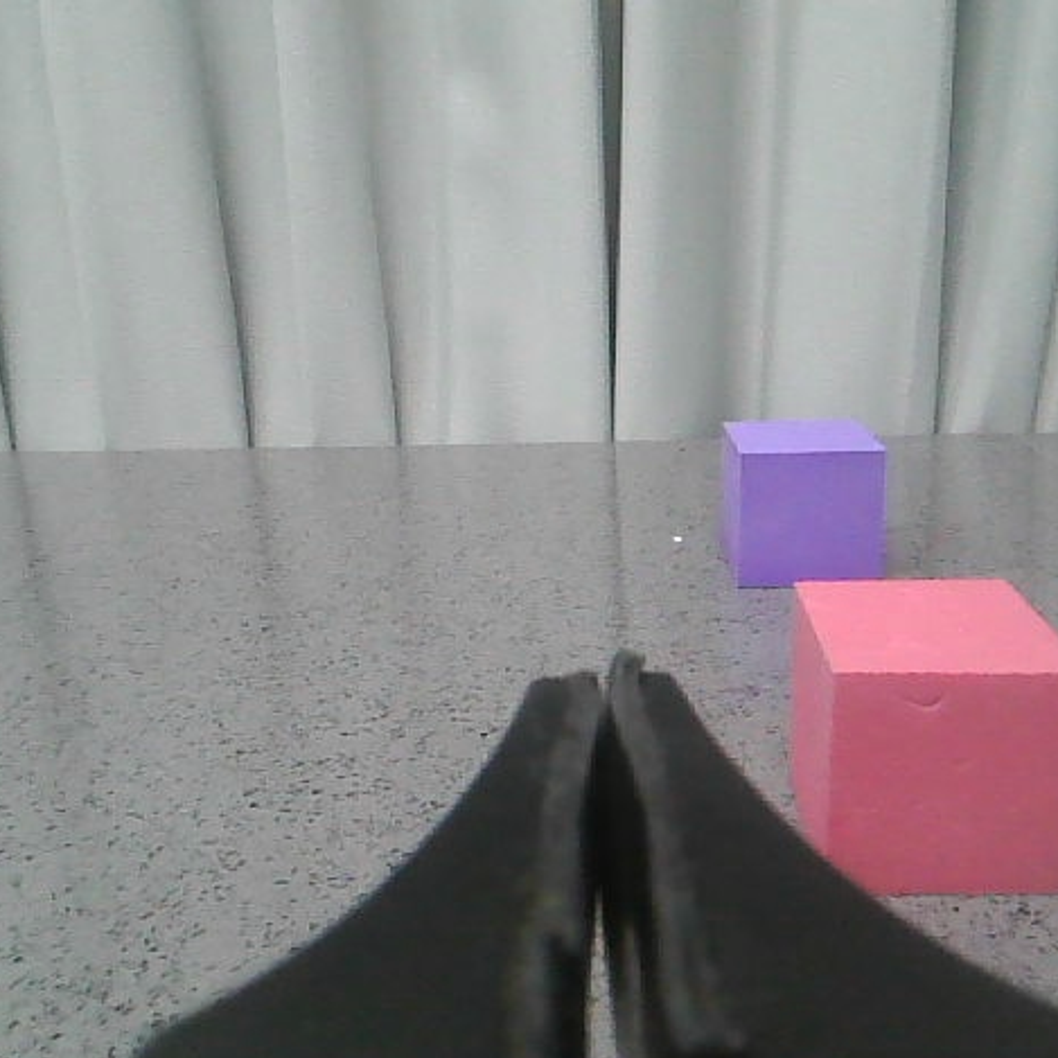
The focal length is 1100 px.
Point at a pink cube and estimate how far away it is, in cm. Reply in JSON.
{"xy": [941, 698], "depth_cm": 26.1}
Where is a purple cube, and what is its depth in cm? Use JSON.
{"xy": [801, 479], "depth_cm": 46.0}
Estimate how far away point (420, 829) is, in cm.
30.9
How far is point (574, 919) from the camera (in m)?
0.076
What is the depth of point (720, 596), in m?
0.466
